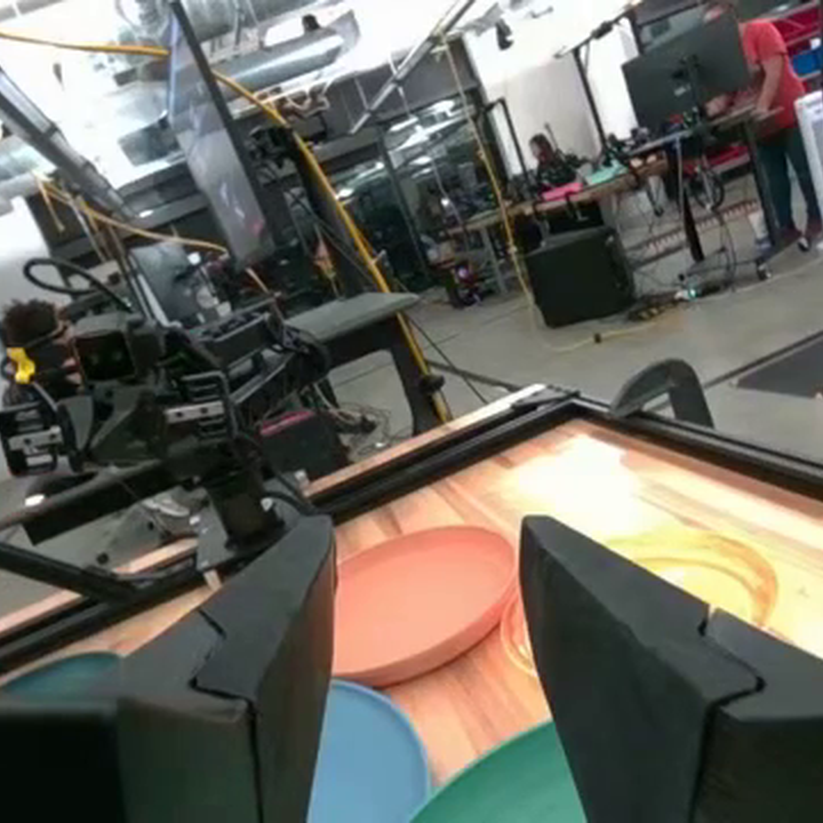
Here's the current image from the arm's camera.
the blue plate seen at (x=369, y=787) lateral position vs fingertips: 0.010 m left
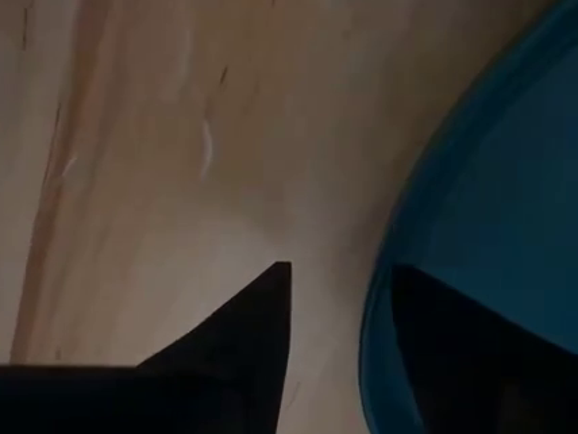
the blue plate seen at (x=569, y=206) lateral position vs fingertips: 0.061 m right
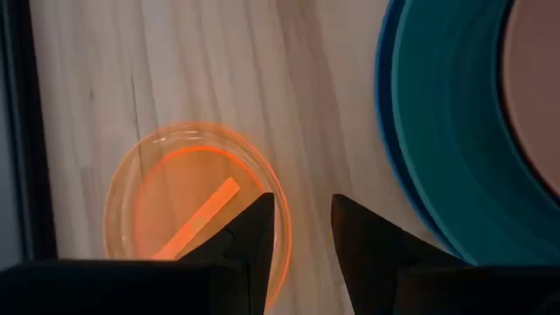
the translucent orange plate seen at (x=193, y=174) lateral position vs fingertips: 0.079 m left
